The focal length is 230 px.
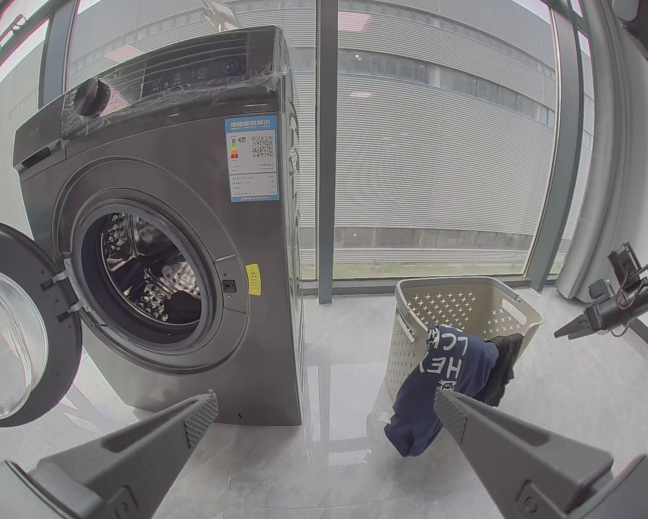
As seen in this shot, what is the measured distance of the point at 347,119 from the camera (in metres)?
0.972

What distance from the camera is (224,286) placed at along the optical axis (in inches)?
14.35

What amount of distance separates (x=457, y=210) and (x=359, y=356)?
37.71 inches

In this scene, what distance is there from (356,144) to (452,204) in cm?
61.4

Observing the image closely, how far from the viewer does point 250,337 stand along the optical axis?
0.401 meters

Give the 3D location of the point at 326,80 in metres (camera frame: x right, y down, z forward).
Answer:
(0.011, -0.678, 0.761)

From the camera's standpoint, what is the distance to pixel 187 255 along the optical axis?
33.5 centimetres

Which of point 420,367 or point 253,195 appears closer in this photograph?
point 253,195

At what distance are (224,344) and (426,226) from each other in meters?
1.154

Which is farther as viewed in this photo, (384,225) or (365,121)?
(384,225)

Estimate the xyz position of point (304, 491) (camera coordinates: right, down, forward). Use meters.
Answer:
(-0.045, 0.546, 0.390)

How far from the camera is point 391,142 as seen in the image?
40.34 inches

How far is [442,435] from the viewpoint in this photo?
50.9 centimetres

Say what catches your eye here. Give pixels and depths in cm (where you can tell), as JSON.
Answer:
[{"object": "drum", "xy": [147, 271]}, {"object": "basket", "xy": [465, 312], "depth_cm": 69.6}]

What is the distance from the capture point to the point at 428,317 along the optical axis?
2.260 feet

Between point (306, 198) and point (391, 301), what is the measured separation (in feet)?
2.193

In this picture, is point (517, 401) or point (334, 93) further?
point (334, 93)

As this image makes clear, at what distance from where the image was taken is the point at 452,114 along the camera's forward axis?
0.975m
